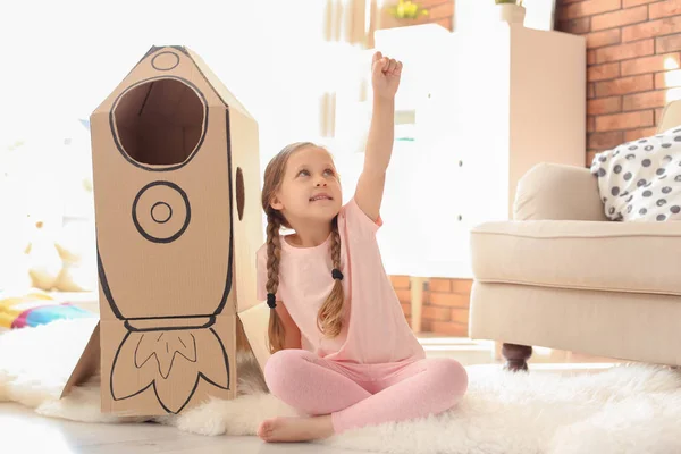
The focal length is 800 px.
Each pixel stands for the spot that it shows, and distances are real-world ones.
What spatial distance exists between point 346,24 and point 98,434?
9.26ft

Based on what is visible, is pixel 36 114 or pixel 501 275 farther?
pixel 36 114

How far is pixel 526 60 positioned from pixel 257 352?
6.52 ft

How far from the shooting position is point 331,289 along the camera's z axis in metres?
1.58

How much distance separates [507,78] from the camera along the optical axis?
3.14 m

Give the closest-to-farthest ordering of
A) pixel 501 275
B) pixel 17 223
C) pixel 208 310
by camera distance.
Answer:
1. pixel 208 310
2. pixel 501 275
3. pixel 17 223

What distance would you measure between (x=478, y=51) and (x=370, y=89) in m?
0.67

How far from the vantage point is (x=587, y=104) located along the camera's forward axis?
136 inches

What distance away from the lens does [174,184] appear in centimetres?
160

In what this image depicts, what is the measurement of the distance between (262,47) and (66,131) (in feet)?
3.18

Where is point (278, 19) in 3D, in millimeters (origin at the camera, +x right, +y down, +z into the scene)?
(-290, -969, 3742)

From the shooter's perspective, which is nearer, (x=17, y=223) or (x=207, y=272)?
(x=207, y=272)

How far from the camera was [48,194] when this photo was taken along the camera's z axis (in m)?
3.21

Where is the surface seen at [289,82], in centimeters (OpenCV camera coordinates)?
(-24, -68, 377)

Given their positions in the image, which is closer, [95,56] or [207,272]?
[207,272]

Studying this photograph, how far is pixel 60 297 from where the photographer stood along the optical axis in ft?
9.55

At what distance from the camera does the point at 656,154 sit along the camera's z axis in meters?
2.25

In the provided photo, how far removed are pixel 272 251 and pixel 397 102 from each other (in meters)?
2.03

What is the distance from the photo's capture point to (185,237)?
1.59m

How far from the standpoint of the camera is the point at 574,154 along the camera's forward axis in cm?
337

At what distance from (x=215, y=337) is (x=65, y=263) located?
1776 mm

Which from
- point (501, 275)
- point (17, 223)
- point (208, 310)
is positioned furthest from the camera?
point (17, 223)

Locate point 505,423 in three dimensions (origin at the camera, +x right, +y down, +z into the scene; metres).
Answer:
(0.28, 0.33, 1.36)
